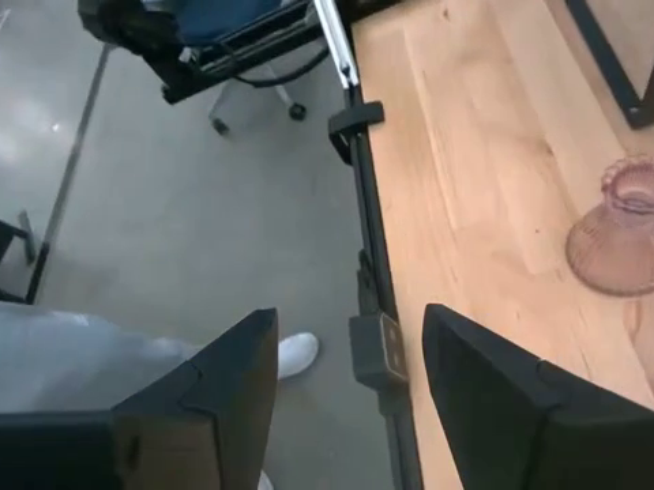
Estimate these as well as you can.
closer: the point at [221, 309] or the point at [66, 286] = point at [221, 309]
extra depth of the point at [38, 135] over the point at [378, 321] (m) = 2.42
3D distance between the point at [38, 135] and the point at [100, 187] (m) = 0.96
the point at [406, 202] camera depth (m) = 0.40
depth at the point at [100, 187] (m) = 2.19
the point at [330, 208] range from camera (m) = 1.55
3D distance between the point at [378, 321] and the point at [406, 202] (m) = 0.14
